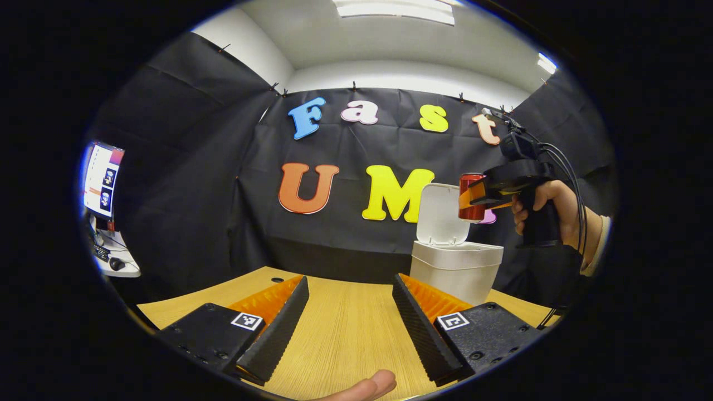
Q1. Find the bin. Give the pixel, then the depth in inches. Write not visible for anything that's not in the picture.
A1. (x=457, y=267), 10 inches

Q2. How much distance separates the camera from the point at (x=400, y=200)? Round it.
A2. 31 inches

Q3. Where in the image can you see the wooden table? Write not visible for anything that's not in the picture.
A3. (x=345, y=334)

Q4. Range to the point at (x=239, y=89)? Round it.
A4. 26 inches

